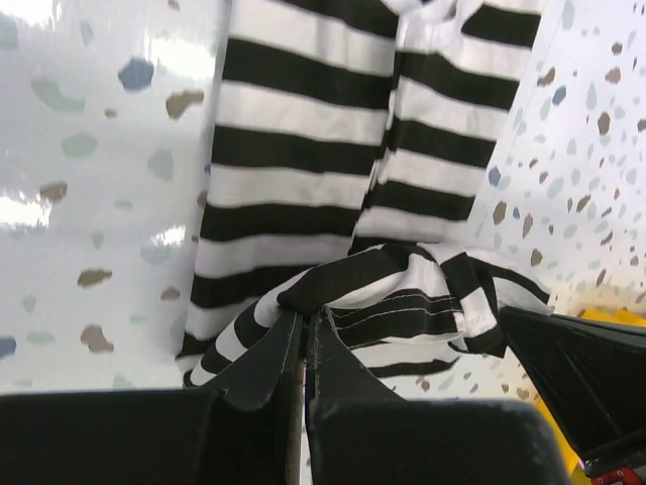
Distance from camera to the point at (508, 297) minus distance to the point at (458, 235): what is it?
Approx. -6.7 centimeters.
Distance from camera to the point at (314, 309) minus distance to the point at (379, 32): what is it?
Approx. -8.3 centimeters.
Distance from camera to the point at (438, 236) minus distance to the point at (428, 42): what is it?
Approx. 5.3 centimeters.
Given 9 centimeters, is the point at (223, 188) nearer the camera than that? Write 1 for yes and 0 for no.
0
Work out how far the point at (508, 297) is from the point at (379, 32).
Approx. 16.7 centimeters.
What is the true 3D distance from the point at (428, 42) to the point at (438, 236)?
Approx. 12.7 centimeters.
